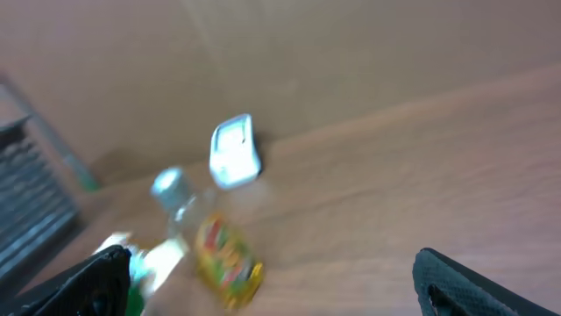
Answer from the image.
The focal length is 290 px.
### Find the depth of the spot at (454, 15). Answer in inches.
~18.5 inches

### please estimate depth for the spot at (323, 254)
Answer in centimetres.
~32.3 centimetres

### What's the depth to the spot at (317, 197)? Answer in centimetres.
~41.6 centimetres

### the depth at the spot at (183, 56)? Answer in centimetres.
~63.3 centimetres

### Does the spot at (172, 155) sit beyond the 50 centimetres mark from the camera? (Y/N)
Y

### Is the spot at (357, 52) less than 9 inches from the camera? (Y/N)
N

